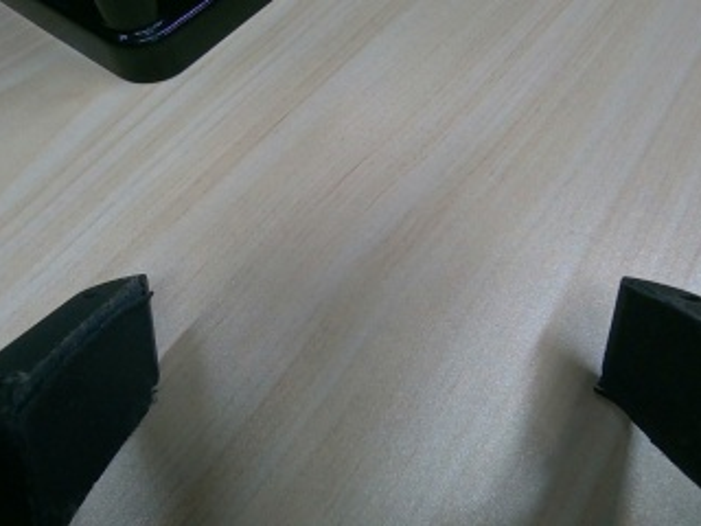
Comparing the spot at <119, 389> with the spot at <472, 202>, the object at greater depth is the spot at <472, 202>.
A string stretched from the spot at <239, 165> to the spot at <283, 110> would measure 2.2 centimetres.
A string stretched from the spot at <163, 29> to the spot at <553, 261> would measure 12.0 centimetres.
The spot at <553, 261> lies at roughly 11.7 centimetres from the camera.
The estimated depth of the spot at <259, 121> from the camera is 13.3 centimetres.
Looking through the camera, the spot at <239, 165> is about 12.6 centimetres away.
The estimated depth of the spot at <283, 110> from the camera is 13.5 centimetres.
The distance from the camera to the spot at <163, 29> comes out to 12.8 centimetres.
